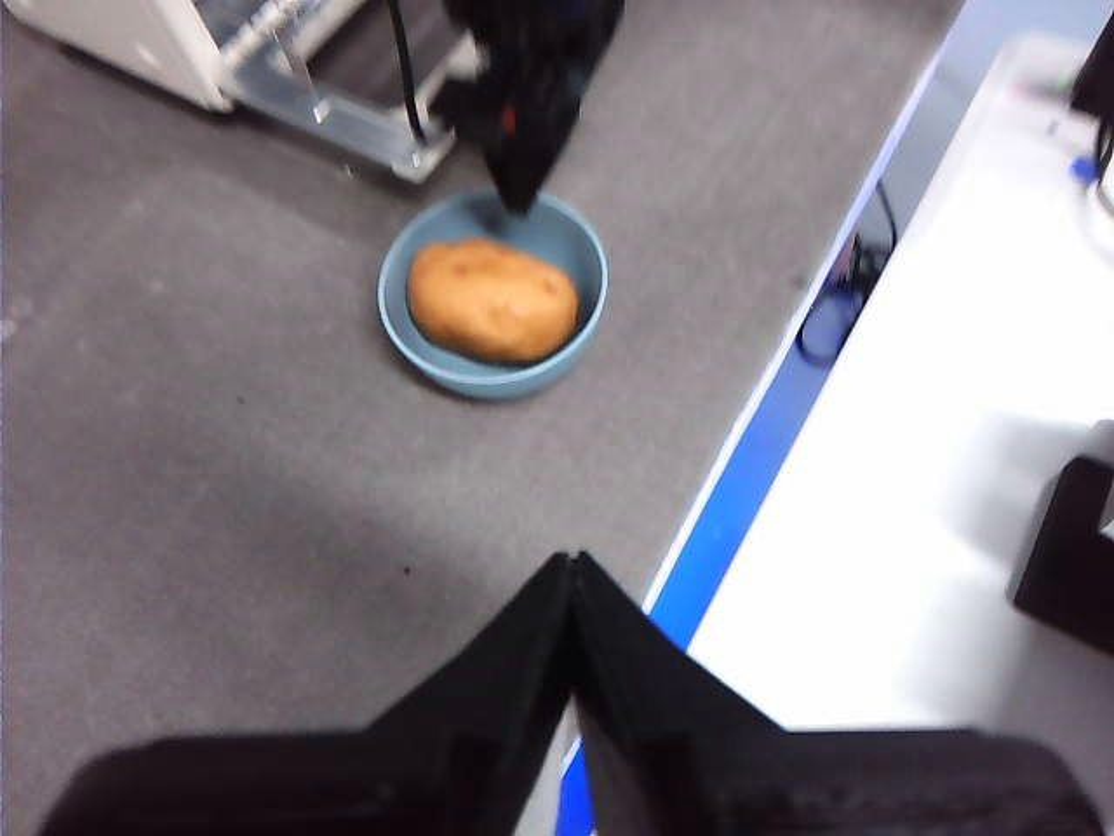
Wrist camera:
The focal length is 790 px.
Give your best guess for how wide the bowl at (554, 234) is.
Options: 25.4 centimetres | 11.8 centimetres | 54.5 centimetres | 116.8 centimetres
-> 11.8 centimetres
